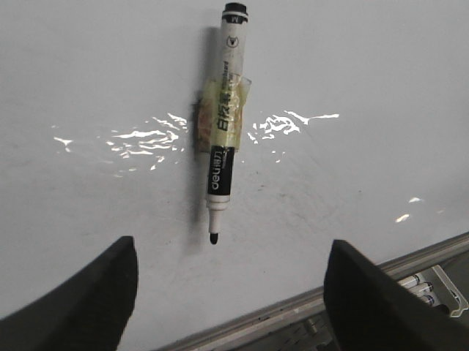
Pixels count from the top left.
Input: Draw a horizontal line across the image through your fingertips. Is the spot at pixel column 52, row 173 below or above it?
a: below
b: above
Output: b
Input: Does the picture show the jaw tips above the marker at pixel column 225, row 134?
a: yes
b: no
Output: b
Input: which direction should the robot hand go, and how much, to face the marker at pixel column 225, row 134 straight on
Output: left: 0.4 cm; up: 1.4 cm
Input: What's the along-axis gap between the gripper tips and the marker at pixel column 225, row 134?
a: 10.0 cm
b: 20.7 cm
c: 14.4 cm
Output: a
